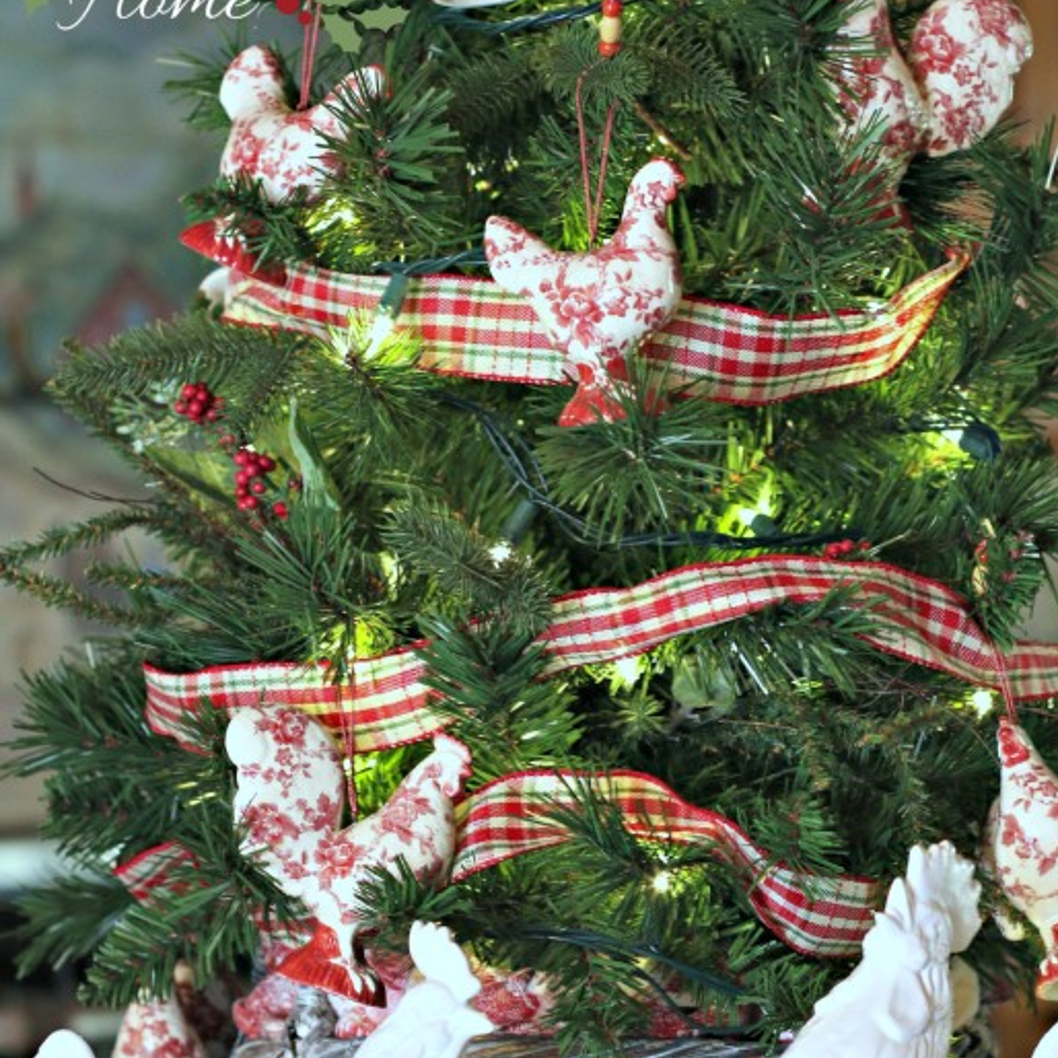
Operator: Would you say the fabric chicken ornament at column 332, row 851 is wider than 0.06 meters?
Robot: yes
Operator: Let me know the length of the fabric chicken ornament at column 332, row 851. I need it in metres. Digits only.
Robot: 0.13
